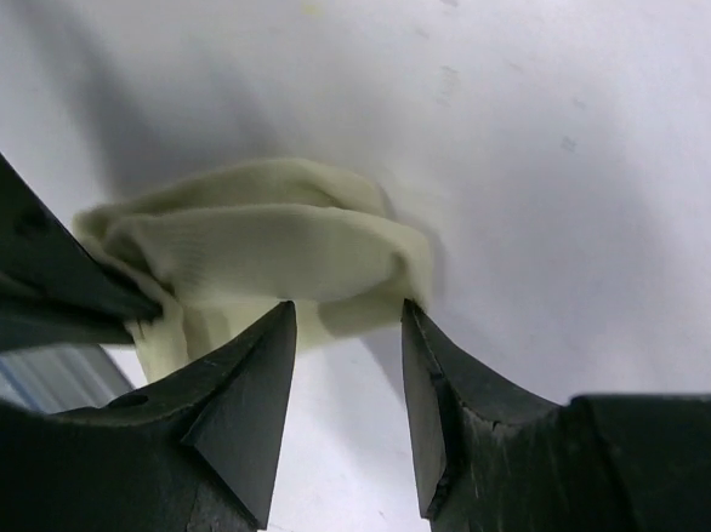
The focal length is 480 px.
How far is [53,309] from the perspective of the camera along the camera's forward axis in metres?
0.124

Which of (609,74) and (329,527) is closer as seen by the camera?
(609,74)

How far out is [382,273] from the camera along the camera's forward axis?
139 millimetres

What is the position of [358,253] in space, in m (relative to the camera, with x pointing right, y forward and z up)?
(0.001, 0.136, 0.004)

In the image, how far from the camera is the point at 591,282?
0.135 metres

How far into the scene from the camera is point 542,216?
5.18 inches

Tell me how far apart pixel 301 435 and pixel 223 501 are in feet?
0.443

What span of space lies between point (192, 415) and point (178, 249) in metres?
0.095

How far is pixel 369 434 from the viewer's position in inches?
7.70

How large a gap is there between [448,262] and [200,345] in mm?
92

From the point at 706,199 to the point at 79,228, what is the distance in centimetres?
19.4

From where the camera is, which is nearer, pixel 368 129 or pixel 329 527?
pixel 368 129

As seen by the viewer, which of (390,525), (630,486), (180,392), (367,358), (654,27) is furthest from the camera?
(390,525)

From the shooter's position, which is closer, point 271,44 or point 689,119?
point 689,119

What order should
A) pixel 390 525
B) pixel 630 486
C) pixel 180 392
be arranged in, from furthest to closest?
1. pixel 390 525
2. pixel 180 392
3. pixel 630 486

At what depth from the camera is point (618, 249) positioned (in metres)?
0.129

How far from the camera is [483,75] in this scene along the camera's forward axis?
12.0 centimetres

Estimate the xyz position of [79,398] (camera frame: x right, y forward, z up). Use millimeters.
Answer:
(-146, 254, -70)

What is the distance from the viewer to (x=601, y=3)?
10.5 cm

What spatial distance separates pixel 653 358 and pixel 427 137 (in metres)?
0.093

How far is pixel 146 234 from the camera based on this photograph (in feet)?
0.505

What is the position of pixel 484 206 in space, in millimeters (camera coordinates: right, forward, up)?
(37, 136, 17)

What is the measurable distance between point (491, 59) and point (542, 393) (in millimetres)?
106
